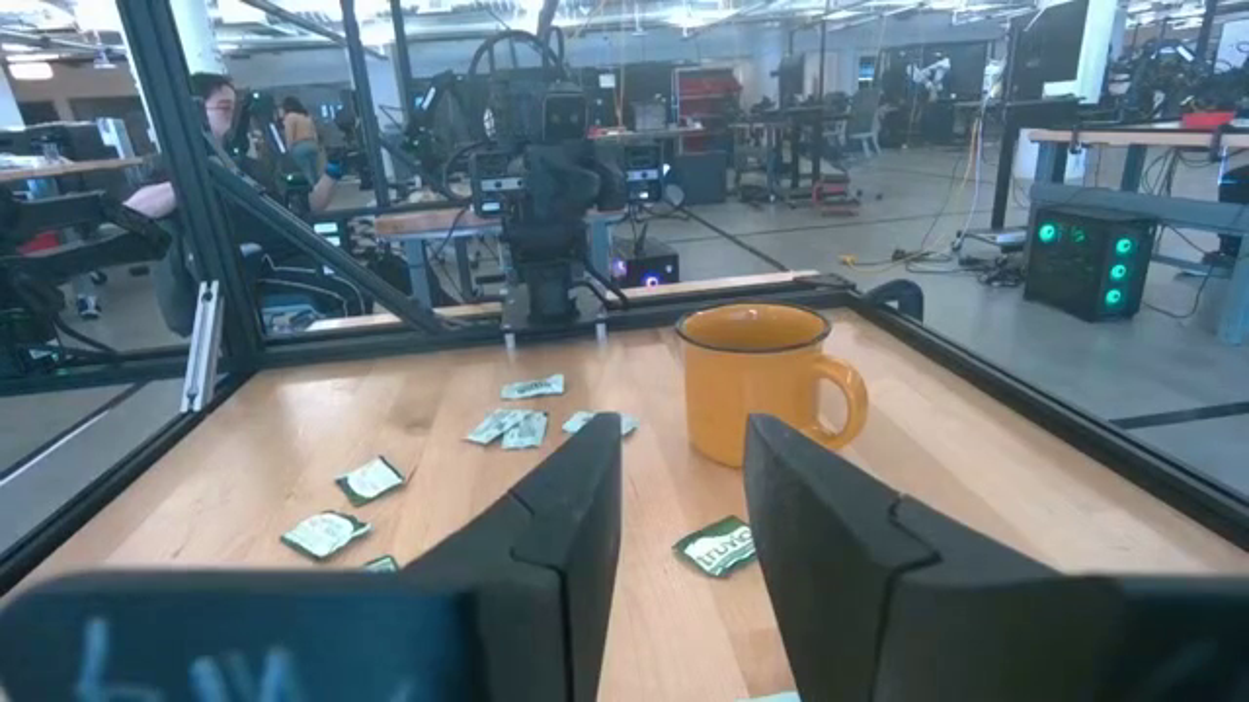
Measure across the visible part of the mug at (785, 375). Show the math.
True size ≈ 11.3 cm
Opposite edges: (685, 394), (846, 364)
Apparent size = sqrt((846 - 685)^2 + (394 - 364)^2) = 164 px
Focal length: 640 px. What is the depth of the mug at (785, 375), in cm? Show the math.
Distance from the camera = focal length * true size / apparent size = 640 * 11.3 / 164 = 44.1 cm
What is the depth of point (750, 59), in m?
4.716
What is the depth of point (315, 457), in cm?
52.0
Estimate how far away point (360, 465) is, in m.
0.504
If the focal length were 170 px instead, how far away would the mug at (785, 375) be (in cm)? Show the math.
Distance from the camera = focal length * true size / apparent size = 170 * 11.3 / 164 = 11.7 cm
